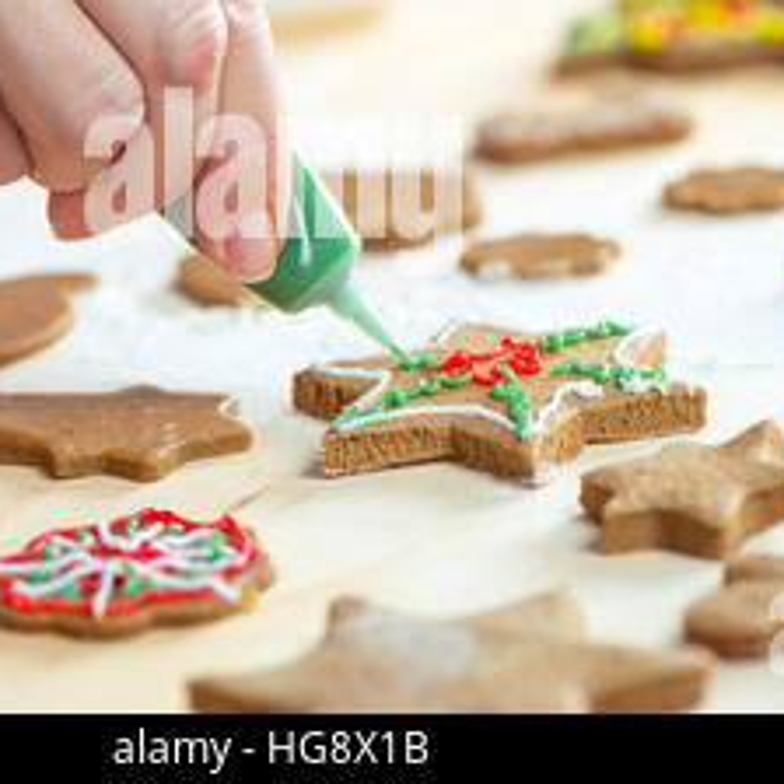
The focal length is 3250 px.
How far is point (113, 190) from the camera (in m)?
0.588
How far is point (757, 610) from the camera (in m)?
0.529
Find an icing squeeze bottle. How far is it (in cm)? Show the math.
Location: (309, 257)
Edges: (183, 197), (404, 351)
Apparent span = sqrt((404 - 183)^2 + (351 - 197)^2) = 269 px
True span ≈ 5.0 cm
Distance from the camera = focal length * true span / apparent span = 3250 * 5.0 / 269 = 60.4 cm
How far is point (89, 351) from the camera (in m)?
0.657
